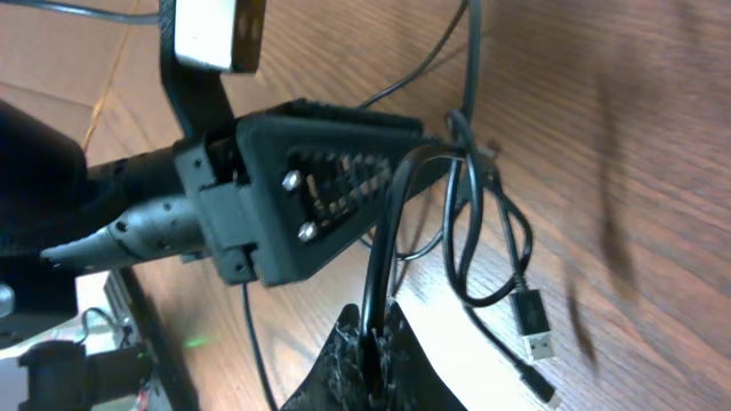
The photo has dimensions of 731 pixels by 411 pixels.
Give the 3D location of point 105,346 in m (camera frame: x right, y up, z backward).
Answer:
(-0.371, -0.207, -0.531)

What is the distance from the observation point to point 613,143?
0.753 ft

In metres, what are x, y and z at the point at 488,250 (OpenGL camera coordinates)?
(0.092, -0.034, -0.269)

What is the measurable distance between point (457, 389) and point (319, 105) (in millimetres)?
223

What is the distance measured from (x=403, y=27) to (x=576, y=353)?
11.47 inches

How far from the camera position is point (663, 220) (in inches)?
8.31

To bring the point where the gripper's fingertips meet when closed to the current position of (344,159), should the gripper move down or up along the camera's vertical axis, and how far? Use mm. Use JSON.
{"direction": "up", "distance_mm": 52}

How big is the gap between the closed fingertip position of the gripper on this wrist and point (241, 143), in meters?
0.078

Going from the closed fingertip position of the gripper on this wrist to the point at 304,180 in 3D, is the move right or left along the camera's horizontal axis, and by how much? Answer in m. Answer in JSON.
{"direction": "left", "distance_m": 0.022}

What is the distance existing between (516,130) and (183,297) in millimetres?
472

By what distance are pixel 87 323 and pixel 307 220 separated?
0.553 meters

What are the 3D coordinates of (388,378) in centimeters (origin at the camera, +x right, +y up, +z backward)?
(0.5, -3.0, -6.4)

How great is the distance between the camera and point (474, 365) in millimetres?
265

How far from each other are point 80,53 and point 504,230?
0.864 meters

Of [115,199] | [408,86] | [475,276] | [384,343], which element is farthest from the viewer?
[408,86]

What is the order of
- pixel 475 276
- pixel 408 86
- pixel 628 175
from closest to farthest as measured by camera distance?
1. pixel 628 175
2. pixel 475 276
3. pixel 408 86

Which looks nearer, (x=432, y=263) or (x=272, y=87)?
(x=432, y=263)

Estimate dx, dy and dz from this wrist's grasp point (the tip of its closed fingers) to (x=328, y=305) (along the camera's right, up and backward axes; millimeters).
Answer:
(-32, -62, -259)

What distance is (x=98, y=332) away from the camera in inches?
20.94

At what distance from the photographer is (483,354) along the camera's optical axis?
0.861 feet

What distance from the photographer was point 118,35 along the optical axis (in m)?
0.748

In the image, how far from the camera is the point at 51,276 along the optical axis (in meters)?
0.187

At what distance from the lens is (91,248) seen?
0.175 m

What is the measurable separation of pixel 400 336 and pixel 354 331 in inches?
0.44

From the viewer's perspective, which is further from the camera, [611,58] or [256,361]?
[256,361]

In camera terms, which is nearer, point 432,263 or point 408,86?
point 432,263

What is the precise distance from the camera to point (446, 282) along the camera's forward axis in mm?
285
